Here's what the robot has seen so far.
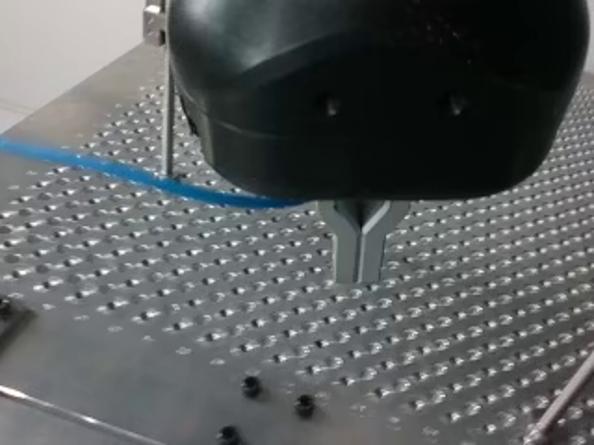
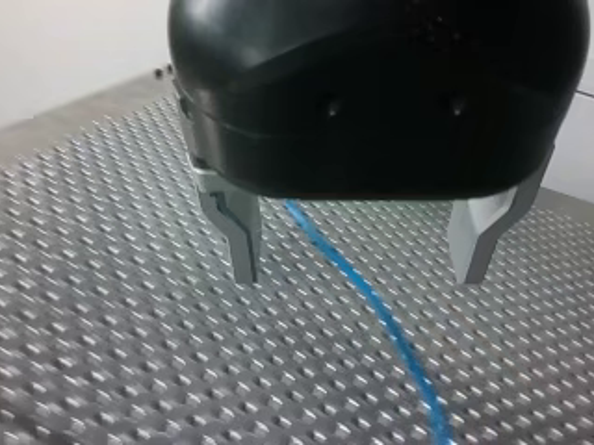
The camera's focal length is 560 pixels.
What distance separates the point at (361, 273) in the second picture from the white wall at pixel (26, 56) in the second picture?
About 127.4 cm, straight-line.

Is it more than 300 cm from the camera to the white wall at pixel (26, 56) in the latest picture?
Nope

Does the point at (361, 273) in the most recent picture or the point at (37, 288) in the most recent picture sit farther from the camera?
The point at (361, 273) in the most recent picture.

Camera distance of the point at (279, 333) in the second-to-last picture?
About 33.1 cm from the camera.

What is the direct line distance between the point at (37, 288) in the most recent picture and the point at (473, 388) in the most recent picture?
Roughly 27.8 cm.

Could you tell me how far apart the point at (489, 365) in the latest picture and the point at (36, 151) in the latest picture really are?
roughly 40.3 cm

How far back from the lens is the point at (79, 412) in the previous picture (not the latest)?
Close to 27.2 cm.

